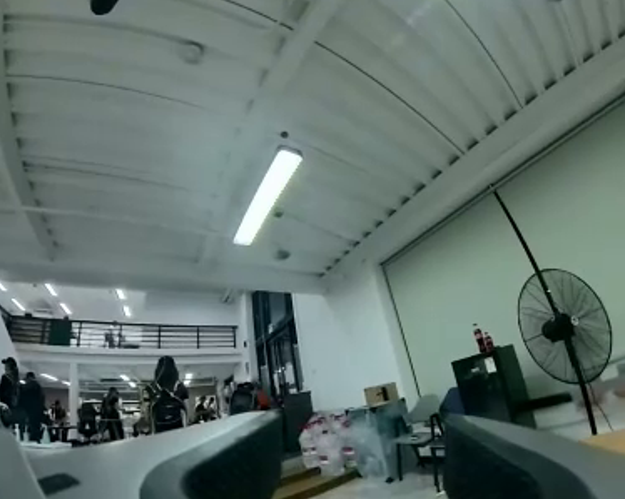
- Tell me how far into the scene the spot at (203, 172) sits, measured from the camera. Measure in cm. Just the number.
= 219
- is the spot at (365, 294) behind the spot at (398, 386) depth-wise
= yes
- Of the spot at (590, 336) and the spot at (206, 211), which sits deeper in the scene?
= spot at (206, 211)
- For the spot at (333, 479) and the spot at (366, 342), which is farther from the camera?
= spot at (366, 342)
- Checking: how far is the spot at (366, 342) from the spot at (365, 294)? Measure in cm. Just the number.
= 67
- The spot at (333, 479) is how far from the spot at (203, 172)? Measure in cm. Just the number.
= 327
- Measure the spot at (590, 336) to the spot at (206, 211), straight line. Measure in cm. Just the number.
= 330
